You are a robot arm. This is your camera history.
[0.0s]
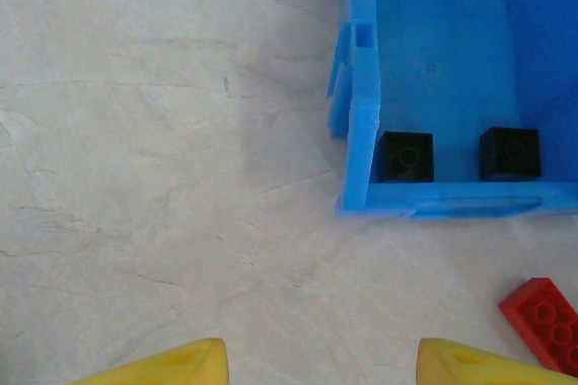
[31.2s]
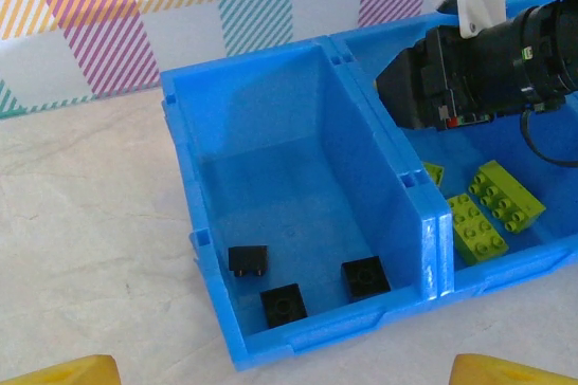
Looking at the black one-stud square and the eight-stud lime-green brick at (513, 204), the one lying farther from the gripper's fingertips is the eight-stud lime-green brick.
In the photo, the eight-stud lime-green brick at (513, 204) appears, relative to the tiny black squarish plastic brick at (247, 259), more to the right.
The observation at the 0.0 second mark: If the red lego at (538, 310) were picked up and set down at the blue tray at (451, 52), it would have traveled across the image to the left.
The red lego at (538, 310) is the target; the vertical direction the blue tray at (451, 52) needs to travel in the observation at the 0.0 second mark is down.
